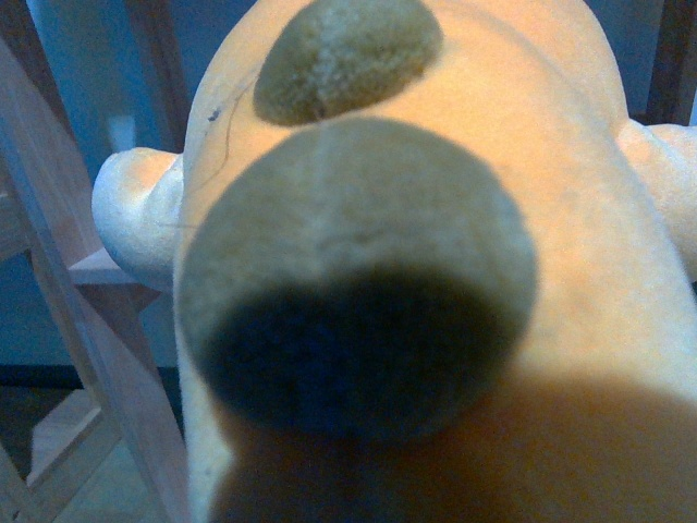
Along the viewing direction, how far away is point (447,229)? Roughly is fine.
Around 6 centimetres.

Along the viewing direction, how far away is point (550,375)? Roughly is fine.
Around 6 centimetres.

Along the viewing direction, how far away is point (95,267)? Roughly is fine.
Around 38 centimetres.

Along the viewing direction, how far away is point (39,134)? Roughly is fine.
Around 35 centimetres.

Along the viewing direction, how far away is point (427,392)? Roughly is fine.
Around 6 centimetres.

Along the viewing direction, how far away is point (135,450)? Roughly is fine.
Around 47 centimetres.

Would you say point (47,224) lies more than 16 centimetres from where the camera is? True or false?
True.

